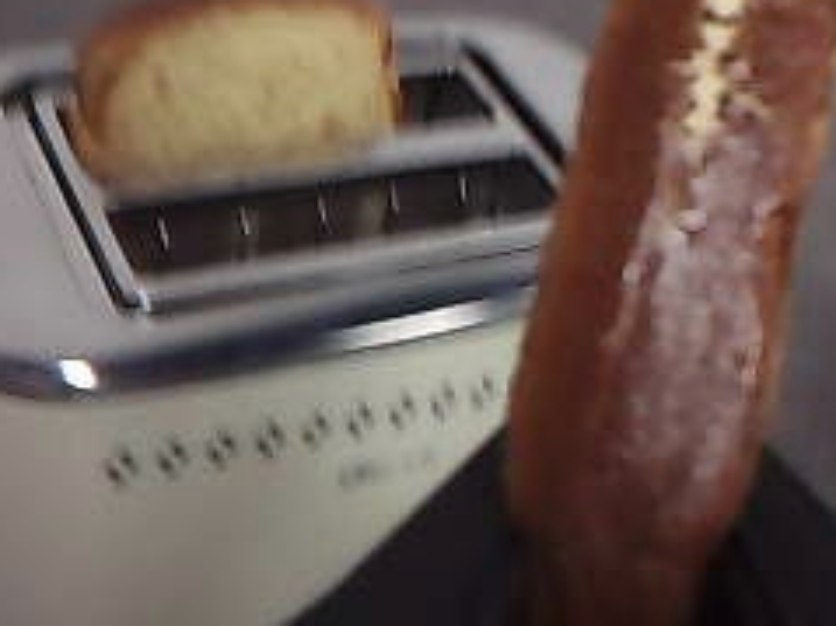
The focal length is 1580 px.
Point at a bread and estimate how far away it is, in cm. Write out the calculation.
Location: (250, 71)
Opposite edges: (76, 96), (394, 52)
Span in the image = √((394 − 76)² + (96 − 52)²) = 321 px
True span ≈ 10.0 cm
Distance = focal length × true span ÷ span in the image = 1580 × 10.0 ÷ 321 = 49.2 cm
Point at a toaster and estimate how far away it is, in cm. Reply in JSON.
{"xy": [155, 410], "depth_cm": 42.0}
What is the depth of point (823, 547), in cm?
10.1
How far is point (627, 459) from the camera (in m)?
0.099
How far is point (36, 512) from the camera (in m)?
0.428
